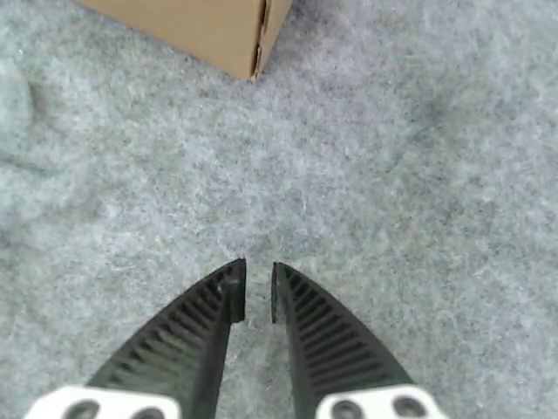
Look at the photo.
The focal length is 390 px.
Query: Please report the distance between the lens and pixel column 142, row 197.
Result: 16.1 centimeters.
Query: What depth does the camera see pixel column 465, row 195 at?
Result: 17.6 centimeters.
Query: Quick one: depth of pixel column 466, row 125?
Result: 18.3 centimeters.
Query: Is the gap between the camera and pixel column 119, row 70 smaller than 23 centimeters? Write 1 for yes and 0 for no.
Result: 1
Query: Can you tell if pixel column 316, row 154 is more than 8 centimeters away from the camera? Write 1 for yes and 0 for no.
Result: 1
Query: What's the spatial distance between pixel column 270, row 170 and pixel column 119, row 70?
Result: 7.6 centimeters.
